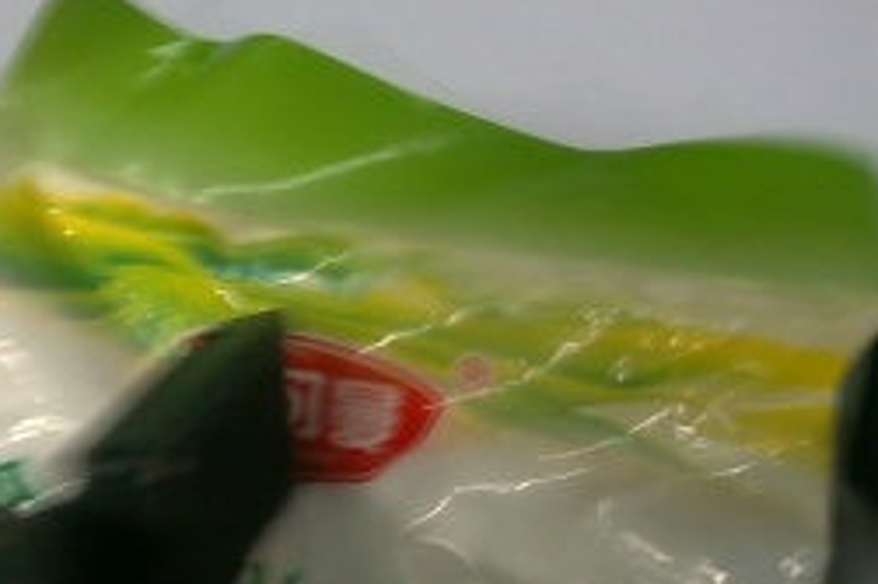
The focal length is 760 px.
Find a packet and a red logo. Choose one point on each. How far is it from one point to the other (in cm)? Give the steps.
Packet: pixel (585, 319), depth ≈ 8.5 cm
Red logo: pixel (365, 410), depth ≈ 8.4 cm
Gap in the image plane ≈ 2.6 cm
Depth gap = 8.5 - 8.4 = 0.1 cm
Distance = √(gap in the image plane² + depth gap²) = √(2.6² + 0.1²) = 2.6 cm
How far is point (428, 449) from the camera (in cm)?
8.2
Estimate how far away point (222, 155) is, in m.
0.102
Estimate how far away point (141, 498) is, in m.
0.060
